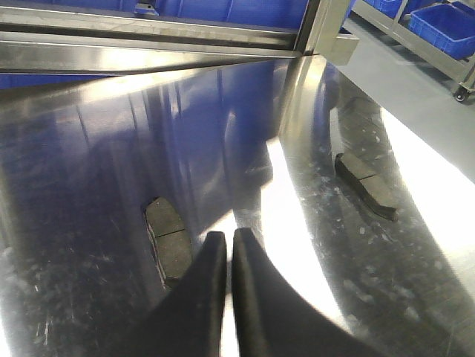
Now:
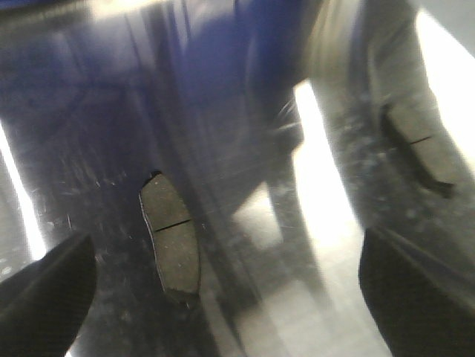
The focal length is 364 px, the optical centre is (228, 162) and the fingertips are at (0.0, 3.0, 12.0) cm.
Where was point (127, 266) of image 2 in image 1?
[132, 264]
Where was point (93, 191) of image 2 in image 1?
[106, 210]
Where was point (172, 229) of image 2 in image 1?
[170, 235]
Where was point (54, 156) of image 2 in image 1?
[76, 187]
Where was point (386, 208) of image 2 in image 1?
[342, 227]
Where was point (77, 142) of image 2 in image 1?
[94, 177]
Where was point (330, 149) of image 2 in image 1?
[293, 185]
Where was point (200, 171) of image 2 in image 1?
[192, 197]
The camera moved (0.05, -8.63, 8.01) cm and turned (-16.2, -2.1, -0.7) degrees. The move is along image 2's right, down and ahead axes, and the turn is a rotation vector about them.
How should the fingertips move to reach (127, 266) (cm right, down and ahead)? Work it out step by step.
Same point in image 1: (132, 264)
Lens distortion: small
Without the rotation = (132, 264) rotated by (16.2, 2.1, 0.7) degrees = (149, 157)
Parallax in y = 157 - 266 = -109 px
Pixels from centre = 157 - 162 = -5 px
Depth = (focal length * move down - pixels from centre * move ahead) / parallax = (364 * (-8.63) - (-5) * 8.01) / (-109) = (-3141.32 - (-40.05)) / (-109) = -3101.27 / (-109) = 28.5 cm
Right of the camera = (x - centre x) * depth / focal length = (127 - 228) * 28.5 / 364 = -7.9 cm
Down from the camera = (y - centre y) * depth / focal length = (266 - 162) * 28.5 / 364 = 8.1 cm
From the fingertips = (right, down, depth) - fingertips = (-7.9, 8.1, 28.5) - (0.0, 3.0, 12.0) = (-7.9, 5.1, 16.5) cm
Between the fingers? no
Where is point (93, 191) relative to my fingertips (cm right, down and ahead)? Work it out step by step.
Same point in image 1: (106, 210)
Lens distortion: small
Without the rotation = (106, 210) rotated by (16.2, 2.1, 0.7) degrees = (120, 105)
Parallax in y = 105 - 191 = -86 px
Pixels from centre = 105 - 162 = -57 px
Depth = (focal length * move down - pixels from centre * move ahead) / parallax = (364 * (-8.63) - (-57) * 8.01) / (-86) = (-3141.32 - (-456.57)) / (-86) = -2684.75 / (-86) = 31.2 cm
Right of the camera = (x - centre x) * depth / focal length = (93 - 228) * 31.2 / 364 = -11.6 cm
Down from the camera = (y - centre y) * depth / focal length = (191 - 162) * 31.2 / 364 = 2.5 cm
From the fingertips = (right, down, depth) - fingertips = (-11.6, 2.5, 31.2) - (0.0, 3.0, 12.0) = (-11.6, -0.5, 19.2) cm
Between the fingers? no
